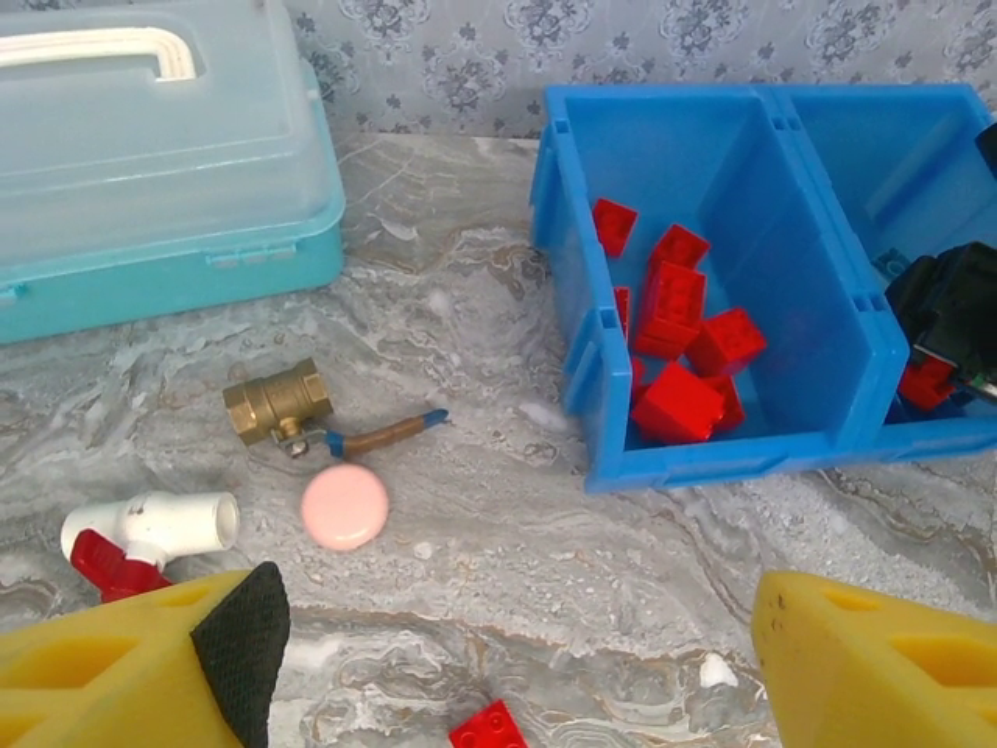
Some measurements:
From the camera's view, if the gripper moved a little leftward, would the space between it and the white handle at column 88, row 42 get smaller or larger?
smaller
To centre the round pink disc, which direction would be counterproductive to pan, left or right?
right
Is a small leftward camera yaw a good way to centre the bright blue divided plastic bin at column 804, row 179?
no
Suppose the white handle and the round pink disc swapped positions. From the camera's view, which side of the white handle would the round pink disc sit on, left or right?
left
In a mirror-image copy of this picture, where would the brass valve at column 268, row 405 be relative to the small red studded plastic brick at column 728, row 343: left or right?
right
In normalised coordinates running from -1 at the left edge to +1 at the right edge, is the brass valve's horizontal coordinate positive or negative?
negative
